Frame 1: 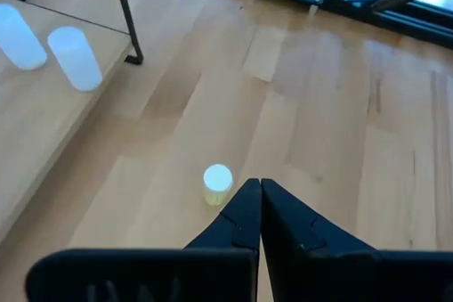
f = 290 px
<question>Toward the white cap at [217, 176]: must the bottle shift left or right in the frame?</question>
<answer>Right</answer>
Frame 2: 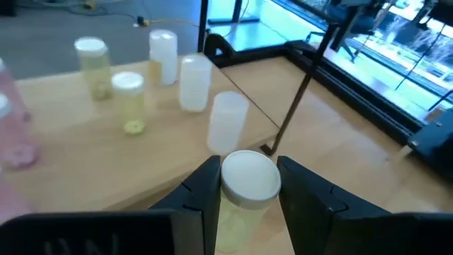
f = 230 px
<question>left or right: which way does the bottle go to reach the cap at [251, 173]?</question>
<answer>Right</answer>
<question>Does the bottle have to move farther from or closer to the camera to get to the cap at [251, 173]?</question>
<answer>Closer</answer>
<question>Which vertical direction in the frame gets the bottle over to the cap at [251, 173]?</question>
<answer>Down</answer>
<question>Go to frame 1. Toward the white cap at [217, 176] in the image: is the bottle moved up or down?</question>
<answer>Down</answer>
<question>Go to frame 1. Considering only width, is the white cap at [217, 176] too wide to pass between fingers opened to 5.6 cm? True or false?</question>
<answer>False</answer>
